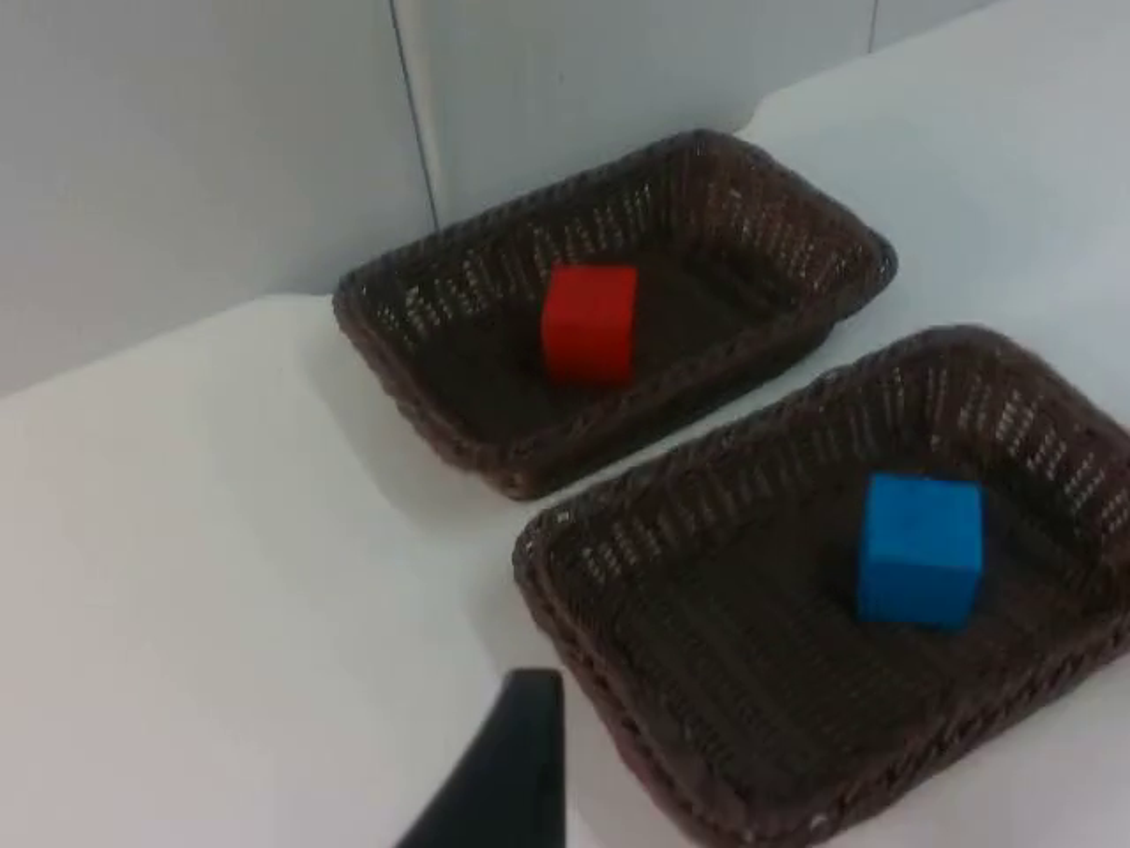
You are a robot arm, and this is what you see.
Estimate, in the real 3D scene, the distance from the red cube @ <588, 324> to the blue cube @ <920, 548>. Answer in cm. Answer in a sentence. The distance separating the red cube @ <588, 324> and the blue cube @ <920, 548> is roughly 21.5 cm.
